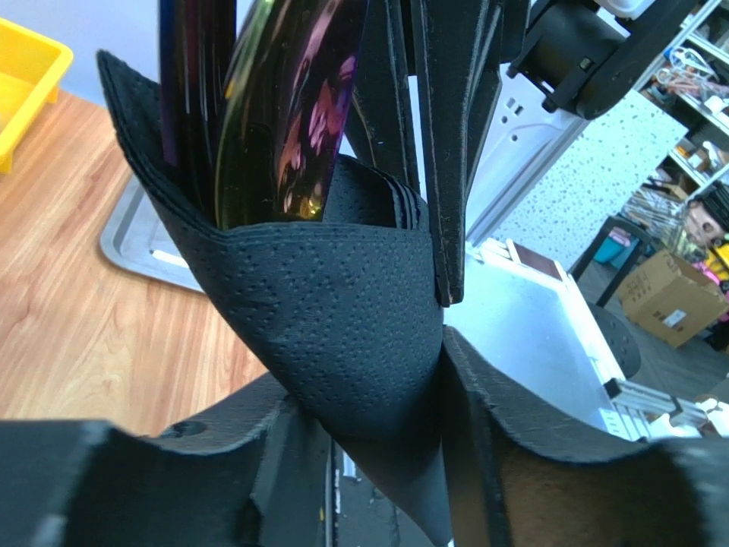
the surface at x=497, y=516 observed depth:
6.7cm
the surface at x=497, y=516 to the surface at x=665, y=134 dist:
283.9cm
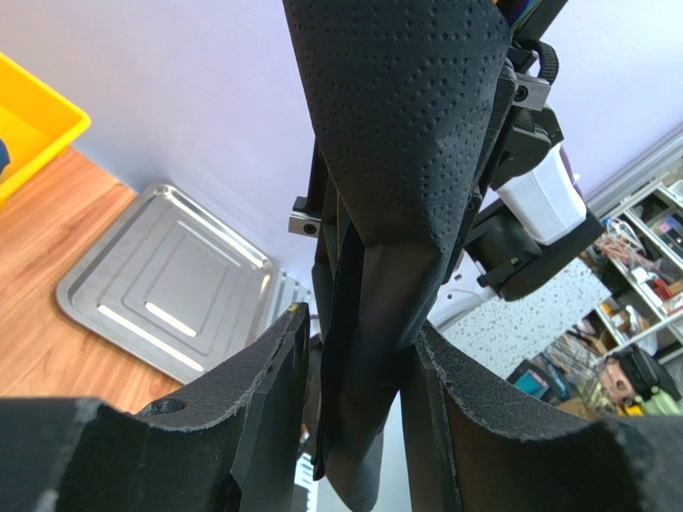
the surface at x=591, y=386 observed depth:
382.1cm
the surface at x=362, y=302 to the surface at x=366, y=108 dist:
4.8cm
